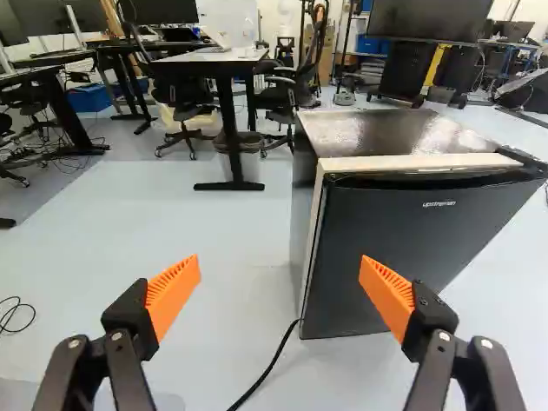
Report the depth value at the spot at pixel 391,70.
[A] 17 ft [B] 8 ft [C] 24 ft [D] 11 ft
[D] 11 ft
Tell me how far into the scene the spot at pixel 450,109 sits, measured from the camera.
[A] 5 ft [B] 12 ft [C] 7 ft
[B] 12 ft
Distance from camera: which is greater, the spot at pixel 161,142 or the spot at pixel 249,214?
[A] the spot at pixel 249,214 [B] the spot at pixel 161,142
[B] the spot at pixel 161,142
